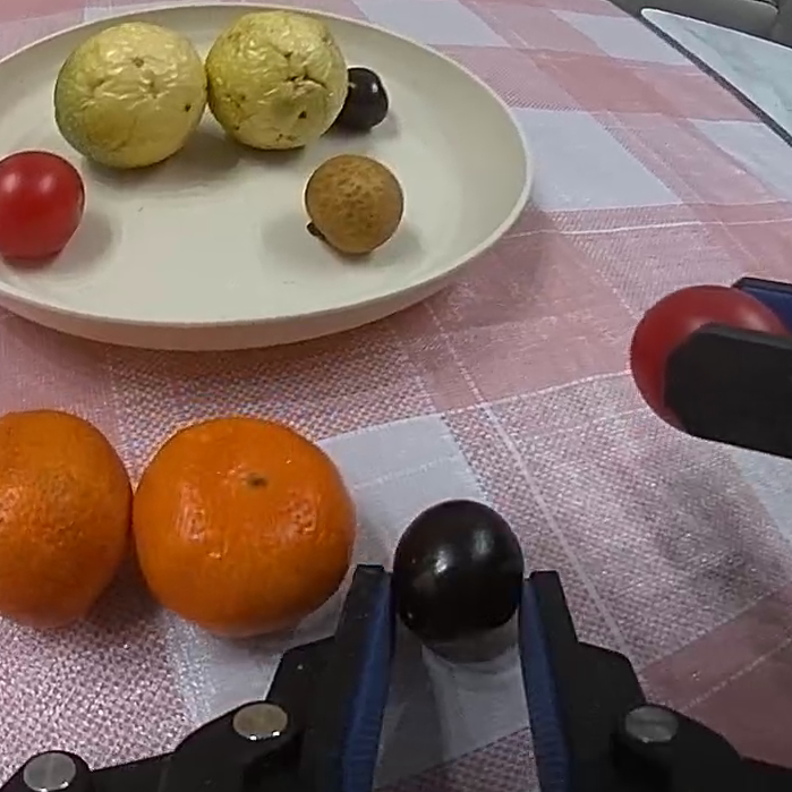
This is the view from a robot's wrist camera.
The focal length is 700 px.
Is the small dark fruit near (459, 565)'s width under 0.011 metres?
No
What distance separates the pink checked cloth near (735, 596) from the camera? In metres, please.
It's 0.156 metres away.
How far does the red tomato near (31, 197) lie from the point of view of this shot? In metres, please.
I'd estimate 0.150 metres.
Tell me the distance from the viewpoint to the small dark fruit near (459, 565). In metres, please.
It's roughly 0.115 metres from the lens.
